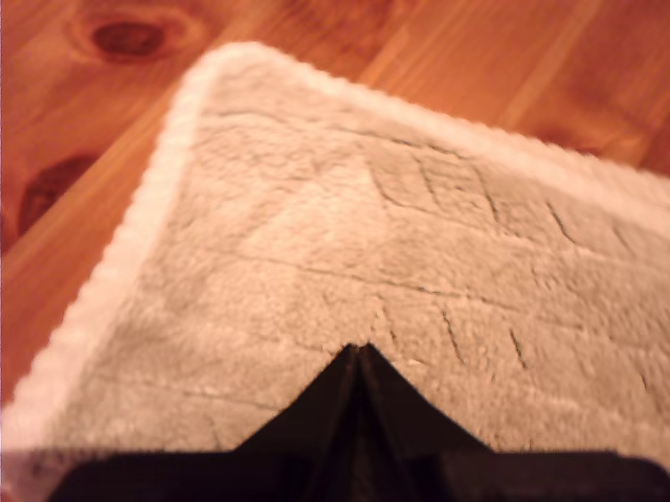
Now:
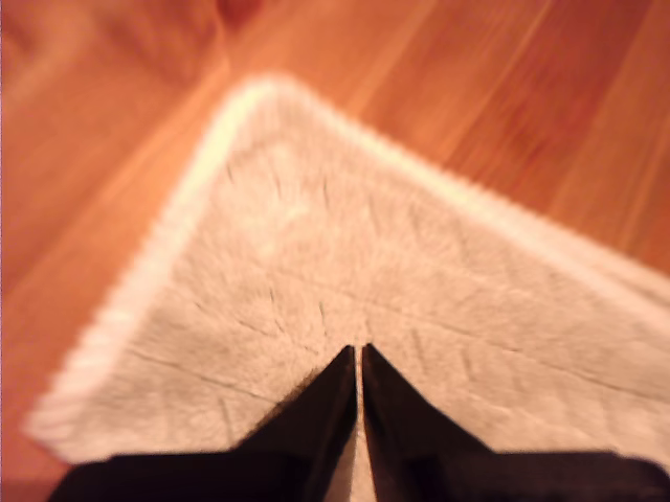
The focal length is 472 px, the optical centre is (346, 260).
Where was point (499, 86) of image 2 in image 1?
out of view
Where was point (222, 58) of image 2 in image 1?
[400, 27]
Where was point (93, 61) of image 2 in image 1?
[274, 37]
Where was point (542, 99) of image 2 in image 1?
out of view
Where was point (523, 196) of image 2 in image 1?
out of view
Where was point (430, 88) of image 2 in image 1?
[632, 49]
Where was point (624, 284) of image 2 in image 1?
out of view
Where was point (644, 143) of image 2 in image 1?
out of view
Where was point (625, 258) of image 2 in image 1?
out of view
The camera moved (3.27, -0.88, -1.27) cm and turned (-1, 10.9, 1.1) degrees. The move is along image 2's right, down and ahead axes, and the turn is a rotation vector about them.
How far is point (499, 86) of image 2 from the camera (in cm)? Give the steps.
In image 1: out of view, so can't triangulate
Estimated depth ≈ 21.1 cm
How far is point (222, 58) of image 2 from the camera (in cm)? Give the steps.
In image 1: (400, 27)
Lens distortion: small
Corrected for the turn = (400, 27) rotated by (1, -10.9, -1.1) degrees = (305, 17)
Shift in x = 305 - 222 = 83 px
Pixels from centre = 305 - 346 = -41 px
Depth = (focal length * move right - pixels from centre * move ahead) / shift = (472 * 3.27 - (-41) * (-1.27)) / 83 = (1543.44 - 52.07) / 83 = 1491.37 / 83 = 18.0 cm
